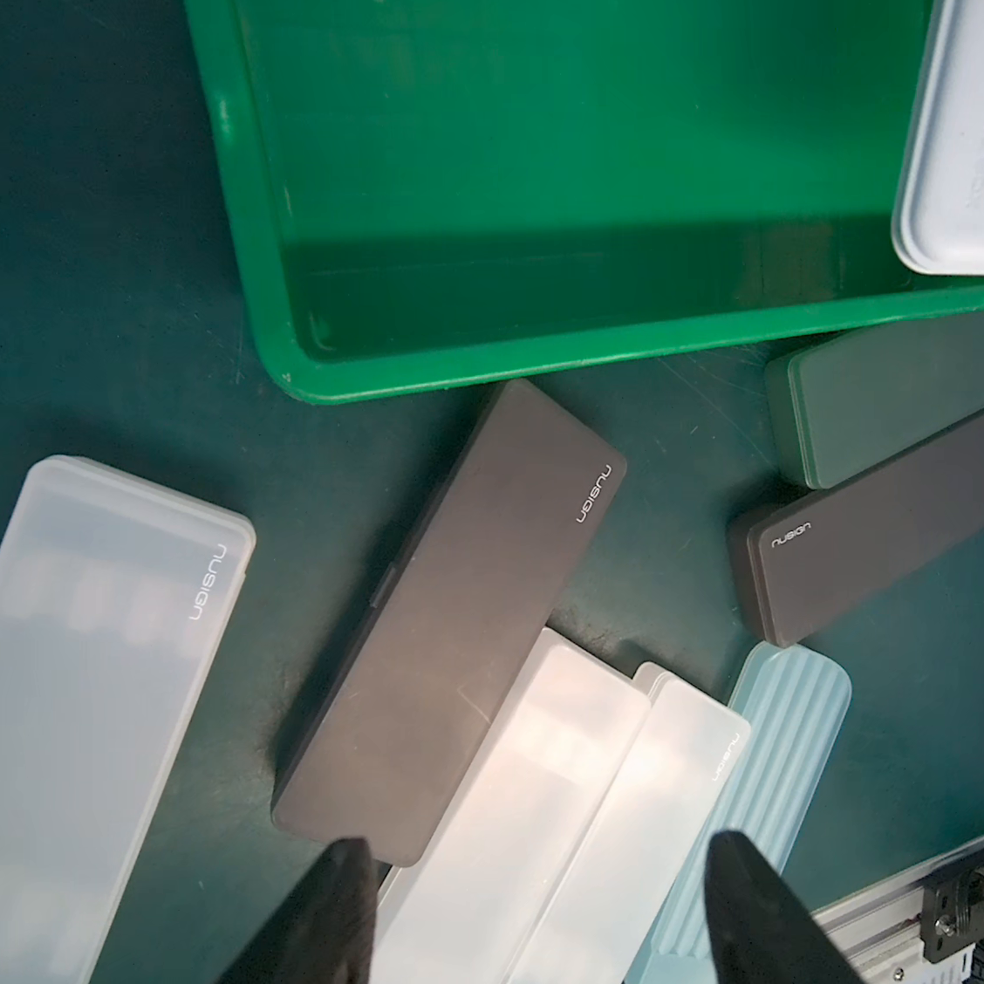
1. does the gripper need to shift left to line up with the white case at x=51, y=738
Yep
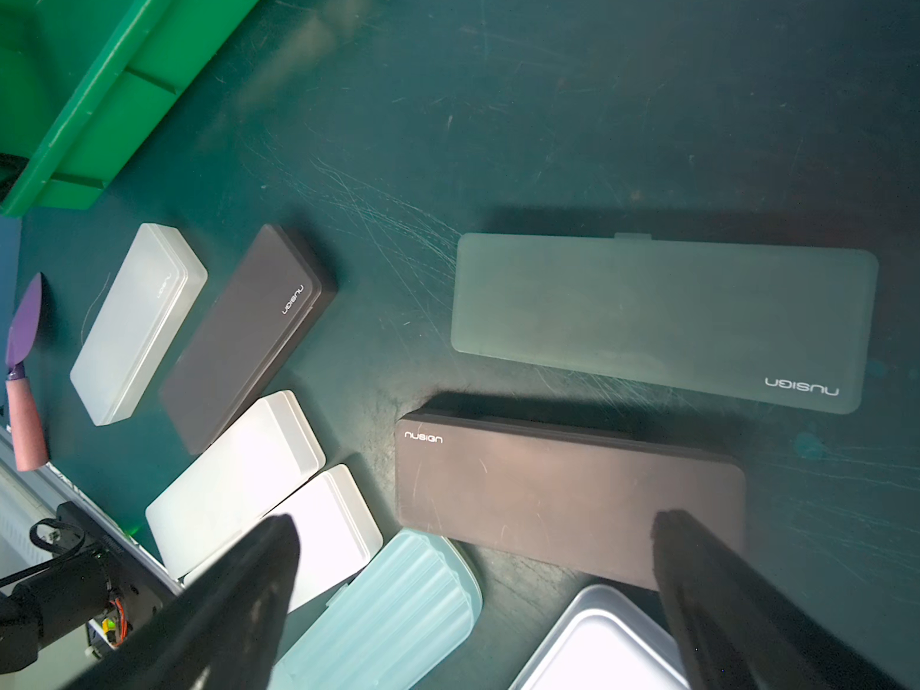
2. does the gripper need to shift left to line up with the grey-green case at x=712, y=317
Nope
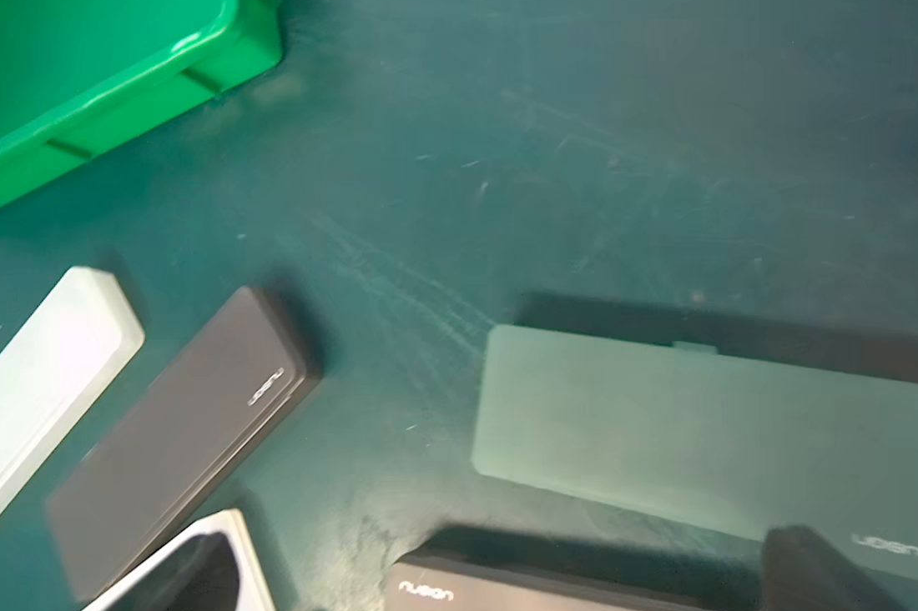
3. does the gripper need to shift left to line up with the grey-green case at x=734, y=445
Nope
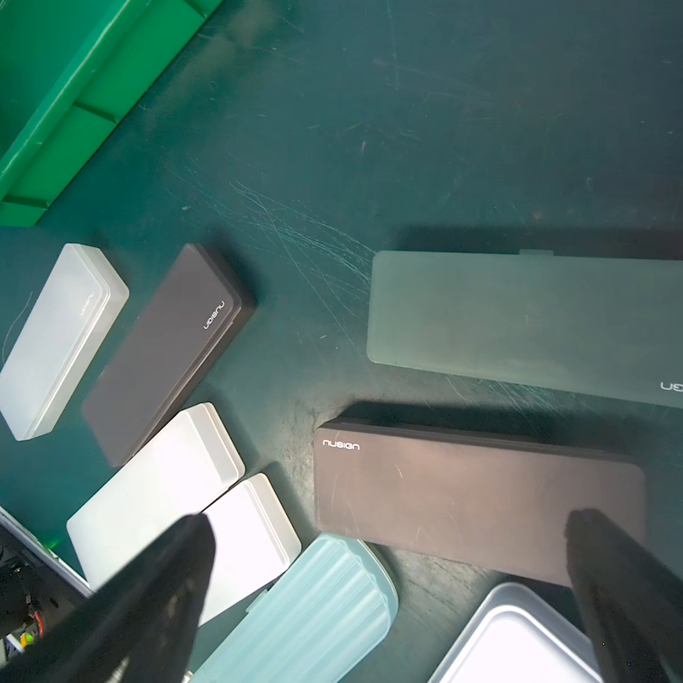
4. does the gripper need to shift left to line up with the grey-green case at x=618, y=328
Nope
